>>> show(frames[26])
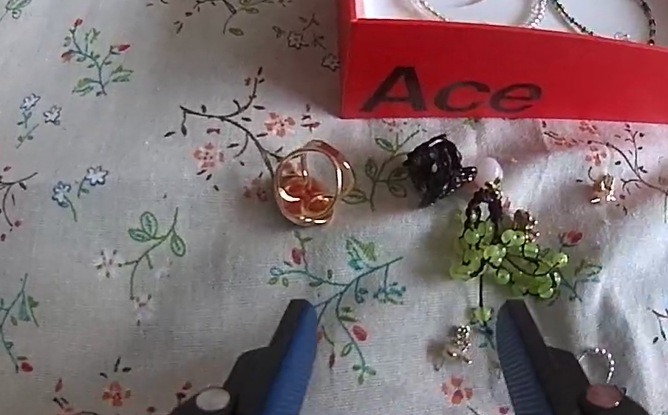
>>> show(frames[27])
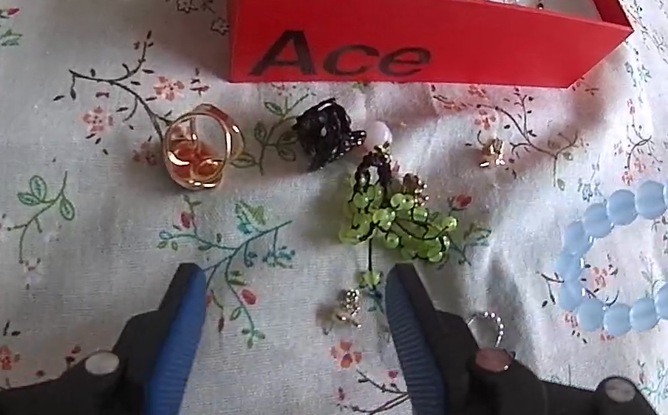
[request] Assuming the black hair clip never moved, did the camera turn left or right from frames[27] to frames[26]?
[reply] left
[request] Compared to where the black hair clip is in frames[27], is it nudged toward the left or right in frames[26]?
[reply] right
